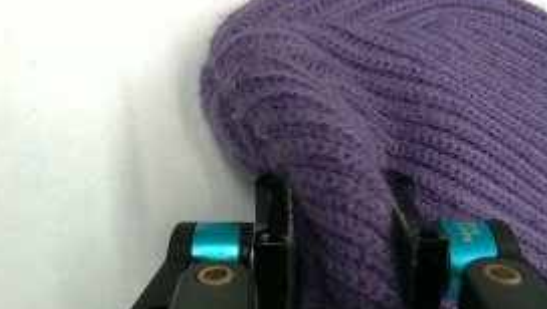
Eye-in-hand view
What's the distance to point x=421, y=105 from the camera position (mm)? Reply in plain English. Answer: The z-distance from the camera to point x=421, y=105 is 98 millimeters.
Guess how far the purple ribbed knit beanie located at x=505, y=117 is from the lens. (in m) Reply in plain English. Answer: The estimated depth of the purple ribbed knit beanie located at x=505, y=117 from the camera is 0.104 meters.
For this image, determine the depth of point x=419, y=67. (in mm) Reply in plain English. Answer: In camera coordinates, point x=419, y=67 has a depth of 101 millimeters.
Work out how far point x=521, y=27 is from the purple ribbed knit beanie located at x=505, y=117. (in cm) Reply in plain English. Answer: The segment joining point x=521, y=27 and the purple ribbed knit beanie located at x=505, y=117 has a length of 3.2 centimeters.
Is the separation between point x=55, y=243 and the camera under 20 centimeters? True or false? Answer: true
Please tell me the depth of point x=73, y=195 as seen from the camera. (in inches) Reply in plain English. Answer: From where the picture was taken, point x=73, y=195 is about 4.7 inches away.
